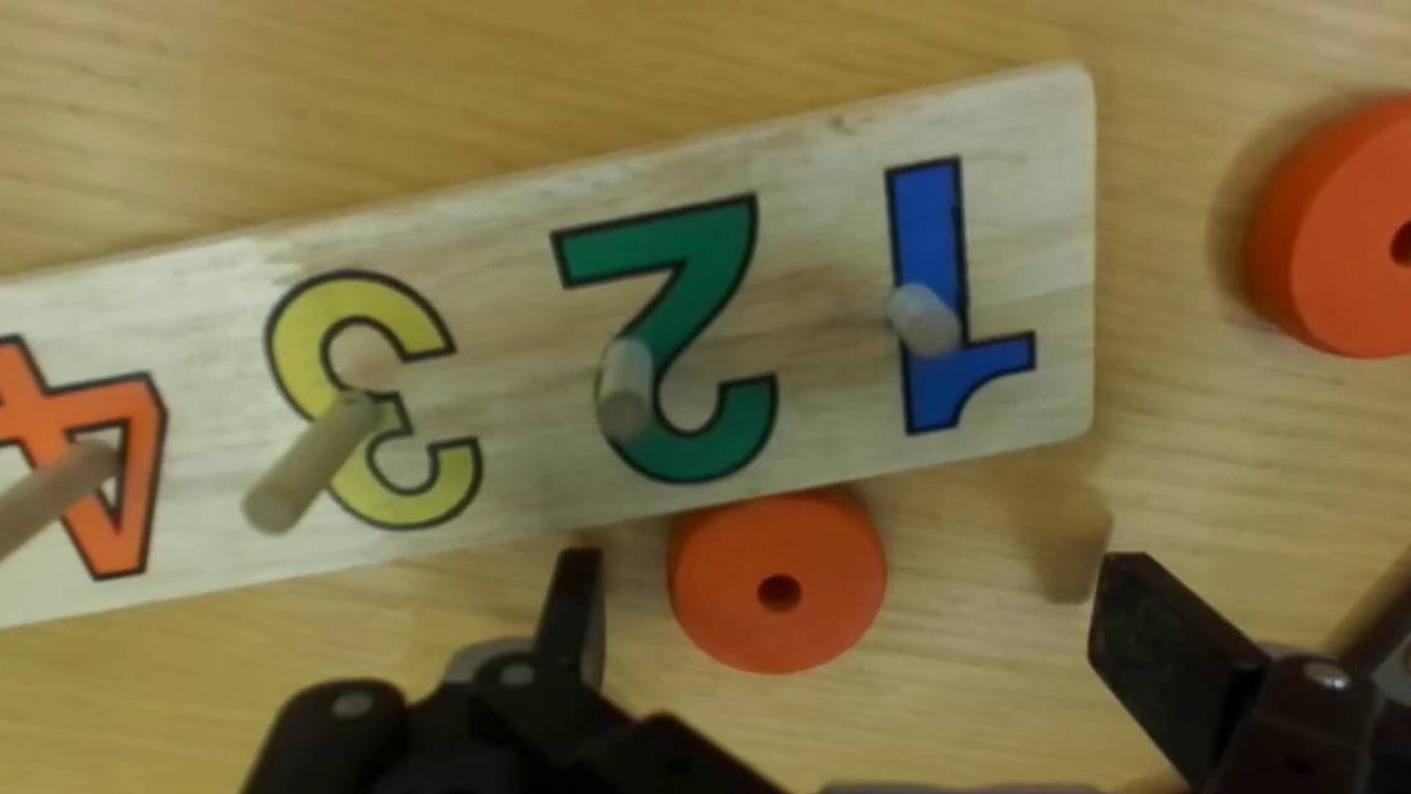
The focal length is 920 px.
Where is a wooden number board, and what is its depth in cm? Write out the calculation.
Position in the image: (435, 363)
Endpoints: (454, 192), (521, 536)
Span in pixels = √((521 - 454)² + (536 - 192)²) = 350 px
Actual span ≈ 5.5 cm
Distance from the camera = focal length · actual span / span in pixels = 920 · 5.5 / 350 = 14.5 cm
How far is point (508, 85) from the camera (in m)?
0.127
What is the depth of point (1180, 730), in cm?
13.3
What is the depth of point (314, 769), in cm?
9.6
